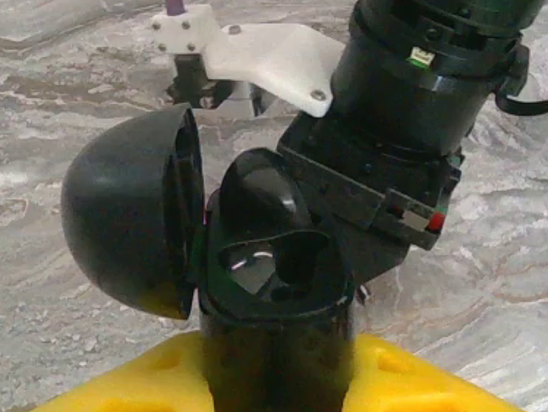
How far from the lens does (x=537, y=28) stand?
0.514m

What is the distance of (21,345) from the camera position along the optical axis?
25.4cm

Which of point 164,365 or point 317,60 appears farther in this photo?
point 317,60

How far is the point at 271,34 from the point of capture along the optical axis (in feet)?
0.798

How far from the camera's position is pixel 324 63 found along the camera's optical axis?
23.3cm

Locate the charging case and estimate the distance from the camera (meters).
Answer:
(268, 313), 0.067 meters

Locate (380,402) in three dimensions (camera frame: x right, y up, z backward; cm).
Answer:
(1.2, -2.3, -6.8)

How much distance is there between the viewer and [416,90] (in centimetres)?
19.4

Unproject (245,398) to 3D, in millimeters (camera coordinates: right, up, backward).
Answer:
(-3, -23, -71)

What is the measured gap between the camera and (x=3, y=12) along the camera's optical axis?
427mm

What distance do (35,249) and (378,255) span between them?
0.170 meters

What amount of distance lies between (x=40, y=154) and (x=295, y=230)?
11.27 inches

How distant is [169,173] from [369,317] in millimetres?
231

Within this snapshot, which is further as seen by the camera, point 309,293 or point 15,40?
point 15,40

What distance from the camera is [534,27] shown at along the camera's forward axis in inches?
20.33

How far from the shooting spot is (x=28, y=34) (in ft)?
1.350

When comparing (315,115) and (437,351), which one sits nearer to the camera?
(315,115)

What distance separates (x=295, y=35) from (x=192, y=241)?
0.594 ft
